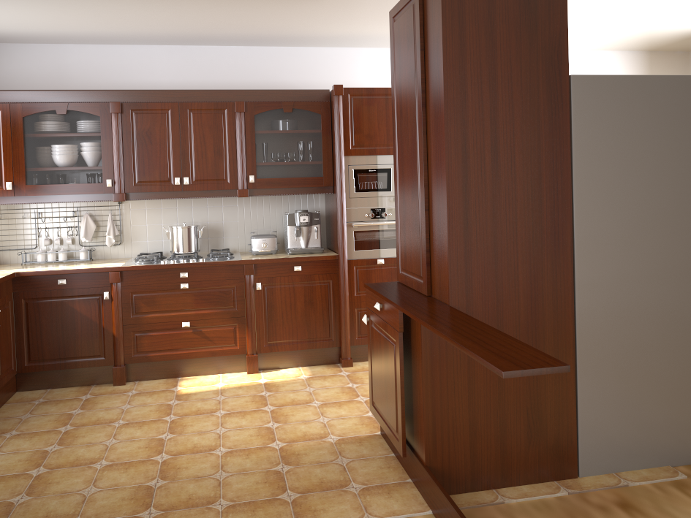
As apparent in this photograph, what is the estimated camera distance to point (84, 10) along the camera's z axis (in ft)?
12.8

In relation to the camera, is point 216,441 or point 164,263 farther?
point 164,263

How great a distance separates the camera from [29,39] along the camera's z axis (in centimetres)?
458

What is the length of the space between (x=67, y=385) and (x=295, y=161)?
7.21 feet

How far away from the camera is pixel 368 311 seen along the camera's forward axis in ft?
11.0

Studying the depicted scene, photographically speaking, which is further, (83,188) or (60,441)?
(83,188)

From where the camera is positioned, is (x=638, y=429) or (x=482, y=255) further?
(x=638, y=429)

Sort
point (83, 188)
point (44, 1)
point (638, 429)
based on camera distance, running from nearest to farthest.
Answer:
point (638, 429) < point (44, 1) < point (83, 188)

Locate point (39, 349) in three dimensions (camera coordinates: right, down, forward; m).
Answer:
(-2.05, 0.60, 4.41)

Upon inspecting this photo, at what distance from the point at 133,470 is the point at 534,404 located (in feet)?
6.14

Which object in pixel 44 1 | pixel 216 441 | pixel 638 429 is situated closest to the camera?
pixel 638 429

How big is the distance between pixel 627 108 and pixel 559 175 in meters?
0.44

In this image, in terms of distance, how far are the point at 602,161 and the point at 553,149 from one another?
0.24 meters

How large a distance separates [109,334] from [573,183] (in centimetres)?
323

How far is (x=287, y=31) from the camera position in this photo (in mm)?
4581

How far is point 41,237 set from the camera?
488 cm

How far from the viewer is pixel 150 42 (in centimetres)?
478

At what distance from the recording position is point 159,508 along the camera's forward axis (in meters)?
2.76

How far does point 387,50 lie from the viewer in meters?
5.23

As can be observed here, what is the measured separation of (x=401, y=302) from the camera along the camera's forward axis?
2.81 m

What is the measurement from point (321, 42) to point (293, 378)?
2.55 meters

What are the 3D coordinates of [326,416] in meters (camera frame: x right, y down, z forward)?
(-0.11, 0.89, 3.77)

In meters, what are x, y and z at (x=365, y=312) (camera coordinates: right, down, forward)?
(0.15, 0.39, 4.82)
